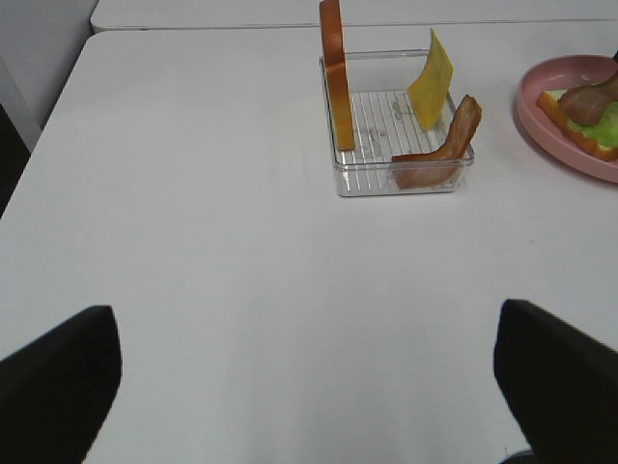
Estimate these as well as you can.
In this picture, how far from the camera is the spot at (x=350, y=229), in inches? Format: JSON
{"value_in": 18}
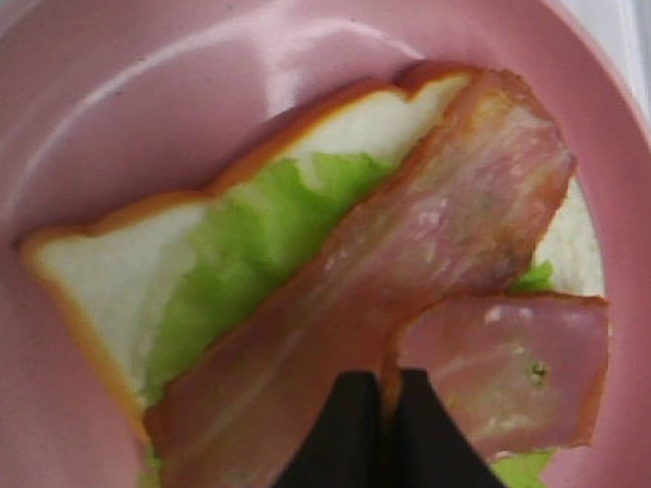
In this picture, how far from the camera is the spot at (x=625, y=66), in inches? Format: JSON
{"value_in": 9}
